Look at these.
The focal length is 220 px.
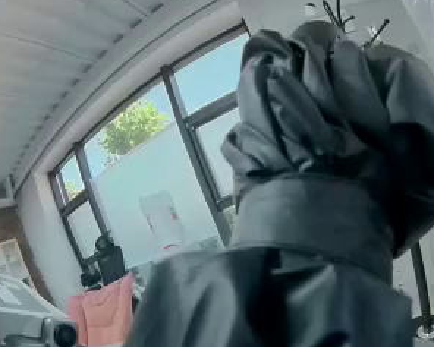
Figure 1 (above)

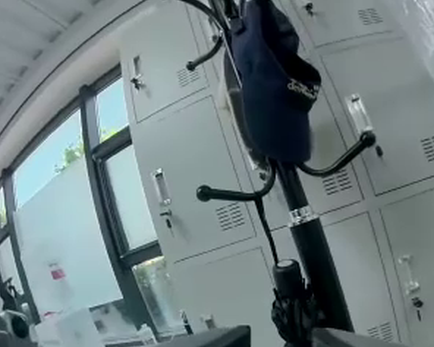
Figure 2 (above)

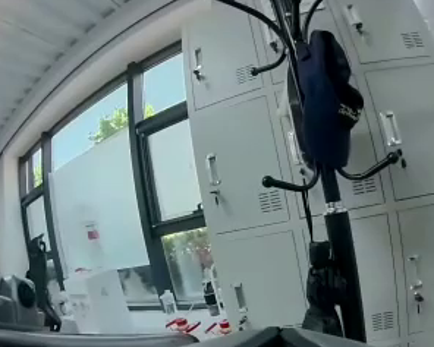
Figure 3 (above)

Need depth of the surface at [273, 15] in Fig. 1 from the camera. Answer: Estimated at 1.21 meters.
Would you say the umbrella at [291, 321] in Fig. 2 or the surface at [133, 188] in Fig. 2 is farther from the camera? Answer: It's the surface at [133, 188] in Fig. 2.
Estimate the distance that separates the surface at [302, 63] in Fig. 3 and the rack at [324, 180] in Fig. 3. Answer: It's about 0.23 meters.
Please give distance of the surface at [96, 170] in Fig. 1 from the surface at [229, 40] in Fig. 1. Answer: Estimated: 2.19 meters.
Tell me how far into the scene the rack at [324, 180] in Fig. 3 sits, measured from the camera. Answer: About 0.39 meters.
